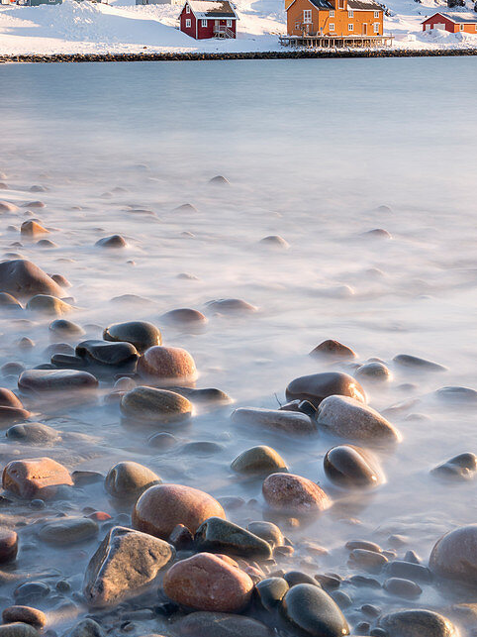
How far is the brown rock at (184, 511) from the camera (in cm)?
201.8
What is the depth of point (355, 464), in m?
2.365
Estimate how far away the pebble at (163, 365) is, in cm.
314.8
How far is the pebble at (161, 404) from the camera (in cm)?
282.0
